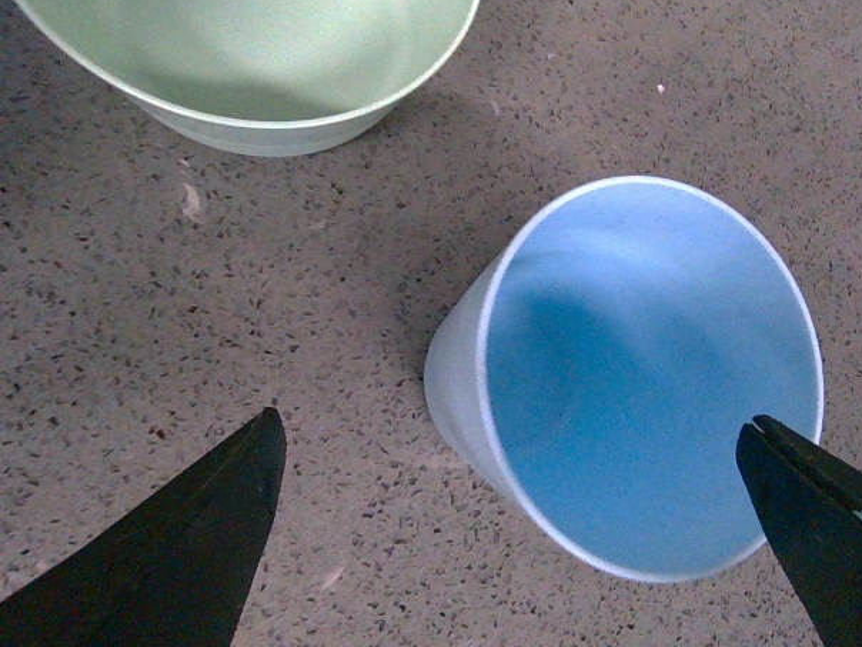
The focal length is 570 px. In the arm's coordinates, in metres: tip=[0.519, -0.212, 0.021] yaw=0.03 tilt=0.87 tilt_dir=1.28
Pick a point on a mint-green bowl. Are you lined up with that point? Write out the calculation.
Mint-green bowl: pixel (277, 57)
Going straight down, the gripper lands at: (391, 450)
Error right in the picture ≈ -0.046 m
Error up in the picture ≈ 0.117 m
Picture right, in the arm's axes = (cos(yaw), sin(yaw)) = (cos(0.03), sin(0.03)) = (1.000, 0.030)
Picture up, in the arm's axes = (-sin(yaw), cos(yaw)) = (-0.030, 1.000)
Move = error right × picture right + error up × picture up = -0.046 × (1.000, 0.030) + 0.117 × (-0.030, 1.000) = (-0.050, 0.116) m
New position = tip + move = (0.519, -0.212) + (-0.050, 0.116) = (0.469, -0.096) m
Length of the move = √((-0.050)² + 0.116²) = 0.126 m
Lined up (within 0.02 m)? 0.126 ≥ 0.02, so no
